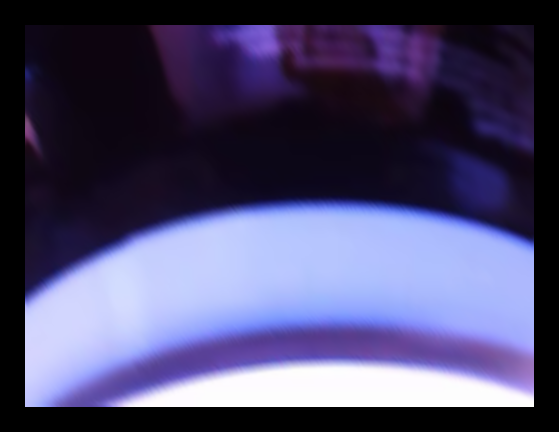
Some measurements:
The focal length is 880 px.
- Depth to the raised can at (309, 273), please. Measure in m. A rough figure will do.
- ~0.06m
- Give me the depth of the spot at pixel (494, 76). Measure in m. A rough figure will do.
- ~0.07m
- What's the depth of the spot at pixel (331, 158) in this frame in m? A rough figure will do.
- ~0.06m
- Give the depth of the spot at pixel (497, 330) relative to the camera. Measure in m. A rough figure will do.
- ~0.06m
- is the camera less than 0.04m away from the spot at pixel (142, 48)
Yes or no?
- no
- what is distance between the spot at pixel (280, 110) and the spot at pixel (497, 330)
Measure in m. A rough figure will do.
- ~0.02m
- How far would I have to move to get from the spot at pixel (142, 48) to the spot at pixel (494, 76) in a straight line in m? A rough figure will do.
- ~0.03m
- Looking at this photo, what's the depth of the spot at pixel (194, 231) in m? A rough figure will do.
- ~0.06m
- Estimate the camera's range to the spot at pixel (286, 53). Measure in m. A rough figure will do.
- ~0.07m
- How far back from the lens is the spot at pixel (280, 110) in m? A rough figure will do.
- ~0.06m
